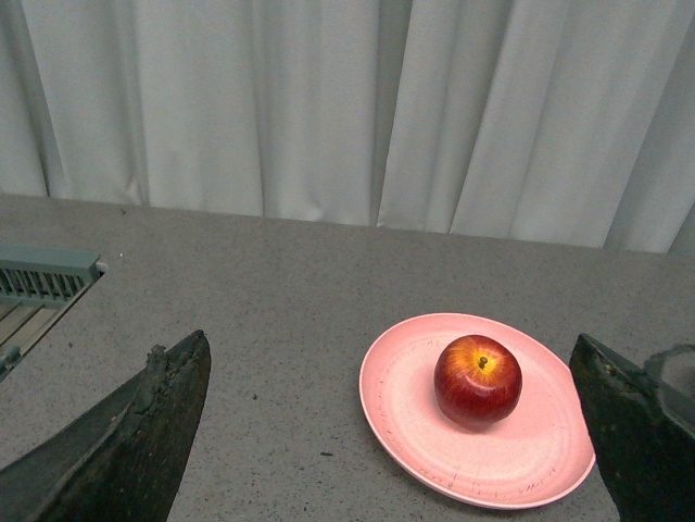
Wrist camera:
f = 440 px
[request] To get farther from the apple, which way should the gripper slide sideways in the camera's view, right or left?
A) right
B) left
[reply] B)
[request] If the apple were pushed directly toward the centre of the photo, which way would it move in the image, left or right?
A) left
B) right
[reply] A)
